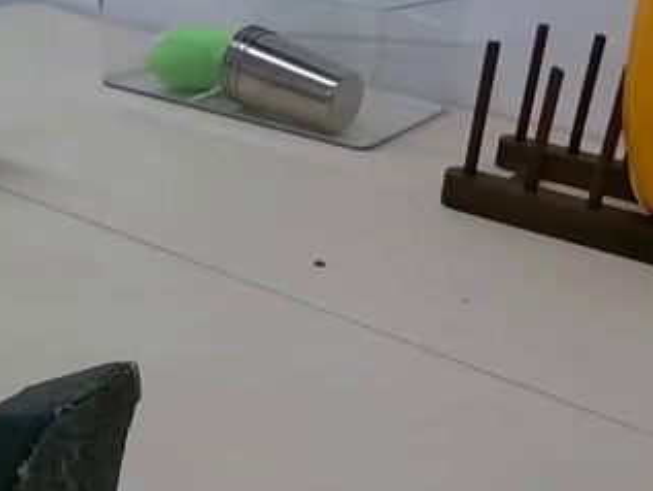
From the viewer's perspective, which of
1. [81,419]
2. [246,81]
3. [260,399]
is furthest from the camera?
[246,81]

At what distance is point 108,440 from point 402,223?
36.8 cm

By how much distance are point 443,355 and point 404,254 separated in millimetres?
98

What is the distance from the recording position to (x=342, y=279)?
14.86 inches

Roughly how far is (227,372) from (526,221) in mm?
229

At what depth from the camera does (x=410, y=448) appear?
0.26 metres

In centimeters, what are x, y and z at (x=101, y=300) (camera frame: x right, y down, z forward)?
(-9.3, 2.3, 33.6)

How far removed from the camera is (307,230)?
16.84 inches

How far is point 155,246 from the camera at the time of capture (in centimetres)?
39.0

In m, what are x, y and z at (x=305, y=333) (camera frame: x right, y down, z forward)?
(-0.008, 0.036, 0.328)

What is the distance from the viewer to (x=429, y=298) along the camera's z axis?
368 millimetres

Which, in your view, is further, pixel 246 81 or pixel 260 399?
pixel 246 81

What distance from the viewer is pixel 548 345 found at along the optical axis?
339 millimetres

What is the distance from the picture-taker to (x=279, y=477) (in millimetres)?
242

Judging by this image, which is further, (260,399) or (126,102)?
(126,102)

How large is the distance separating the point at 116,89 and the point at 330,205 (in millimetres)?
269

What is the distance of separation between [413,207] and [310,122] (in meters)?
0.13

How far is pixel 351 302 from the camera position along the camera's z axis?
35.6 centimetres

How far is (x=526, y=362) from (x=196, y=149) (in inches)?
11.35

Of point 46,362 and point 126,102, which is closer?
point 46,362

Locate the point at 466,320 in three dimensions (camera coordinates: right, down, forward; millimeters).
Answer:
(61, 33, 352)

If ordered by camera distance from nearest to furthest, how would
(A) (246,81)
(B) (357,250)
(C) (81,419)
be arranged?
(C) (81,419) < (B) (357,250) < (A) (246,81)

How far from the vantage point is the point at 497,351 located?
12.93 inches
